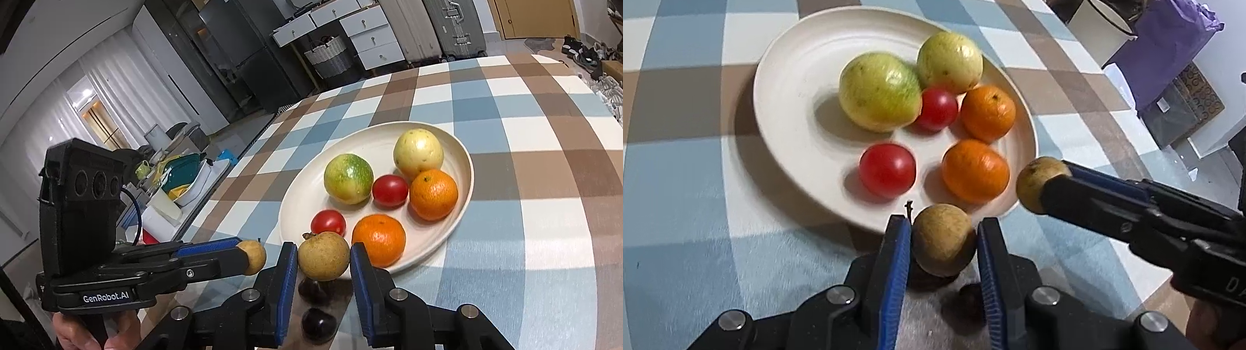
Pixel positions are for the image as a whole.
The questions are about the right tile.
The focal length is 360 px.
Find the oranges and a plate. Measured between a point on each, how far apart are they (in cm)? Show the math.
Oranges: at (975, 170), depth ≈ 26.9 cm
Plate: at (790, 94), depth ≈ 28.6 cm
Difference in the image plane ≈ 16.6 cm
Depth difference = 28.6 − 26.9 = 1.7 cm
Distance = √(difference in the image plane² + depth difference²) = √(16.6² + 1.7²) = 16.7 cm
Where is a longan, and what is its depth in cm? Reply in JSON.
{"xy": [943, 240], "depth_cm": 12.6}
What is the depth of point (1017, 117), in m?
0.359
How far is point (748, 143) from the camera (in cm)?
24.9
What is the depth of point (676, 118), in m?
0.230
